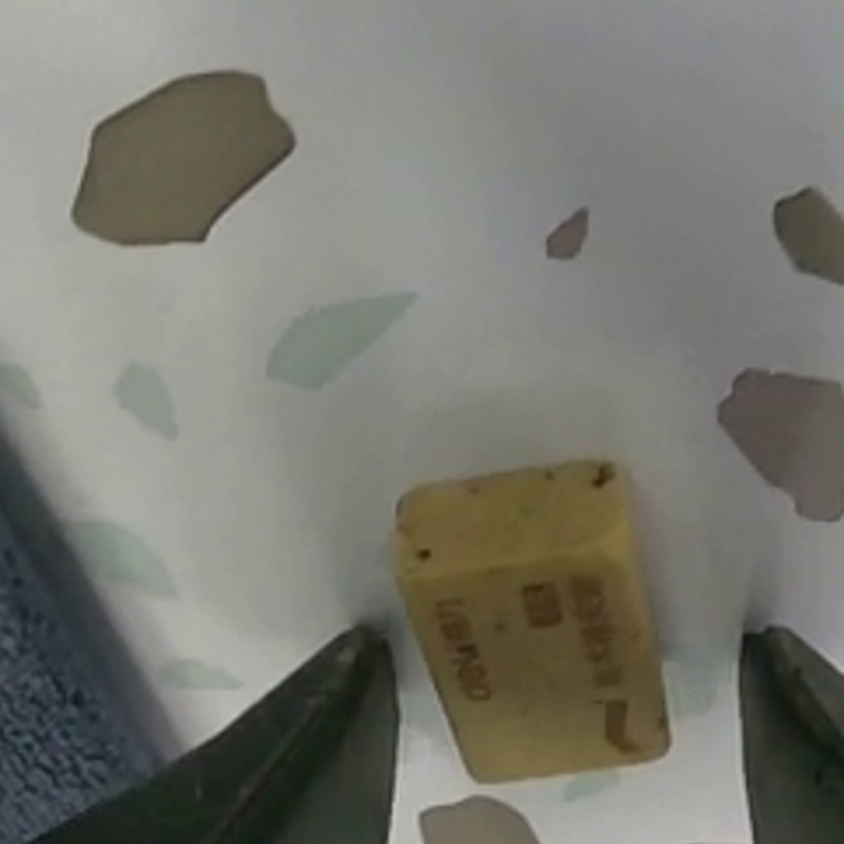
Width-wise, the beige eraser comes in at two centimetres.
